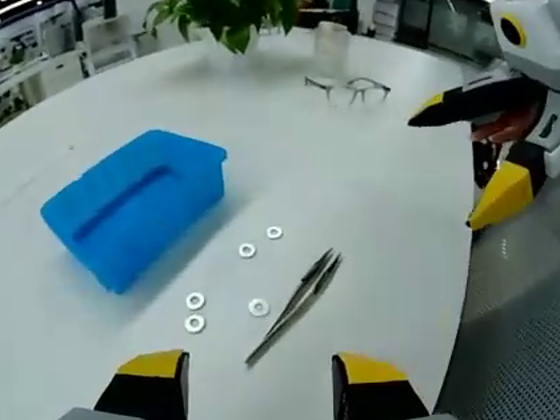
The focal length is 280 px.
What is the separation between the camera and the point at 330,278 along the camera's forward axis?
0.227 m

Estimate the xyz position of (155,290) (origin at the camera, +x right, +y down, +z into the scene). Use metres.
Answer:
(-0.103, 0.066, 0.210)

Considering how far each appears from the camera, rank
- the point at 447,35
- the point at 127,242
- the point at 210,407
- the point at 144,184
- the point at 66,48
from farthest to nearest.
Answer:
the point at 447,35
the point at 66,48
the point at 144,184
the point at 127,242
the point at 210,407

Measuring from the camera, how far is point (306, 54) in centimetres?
84.4

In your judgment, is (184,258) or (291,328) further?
(184,258)

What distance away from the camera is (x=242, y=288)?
0.711ft

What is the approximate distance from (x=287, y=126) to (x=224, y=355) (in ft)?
1.127

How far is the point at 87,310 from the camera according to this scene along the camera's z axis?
0.187m

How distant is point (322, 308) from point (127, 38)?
298.4cm

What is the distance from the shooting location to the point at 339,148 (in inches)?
14.88

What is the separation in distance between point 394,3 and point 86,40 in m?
5.875

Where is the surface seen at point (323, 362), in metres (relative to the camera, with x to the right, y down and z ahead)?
(0.032, 0.105, 0.174)

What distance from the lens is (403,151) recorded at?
0.387 metres

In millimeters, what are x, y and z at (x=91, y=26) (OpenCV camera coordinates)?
(-1740, -1774, 1783)

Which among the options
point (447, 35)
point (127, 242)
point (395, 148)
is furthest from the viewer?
point (447, 35)

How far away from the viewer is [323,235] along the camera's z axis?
10.31 inches

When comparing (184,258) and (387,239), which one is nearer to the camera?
(184,258)

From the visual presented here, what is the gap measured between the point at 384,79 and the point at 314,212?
59.6cm

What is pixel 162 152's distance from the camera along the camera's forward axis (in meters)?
0.320

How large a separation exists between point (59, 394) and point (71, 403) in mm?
14

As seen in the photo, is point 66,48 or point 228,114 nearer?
point 228,114

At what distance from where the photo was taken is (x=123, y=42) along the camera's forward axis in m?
2.064

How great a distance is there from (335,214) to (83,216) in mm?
266
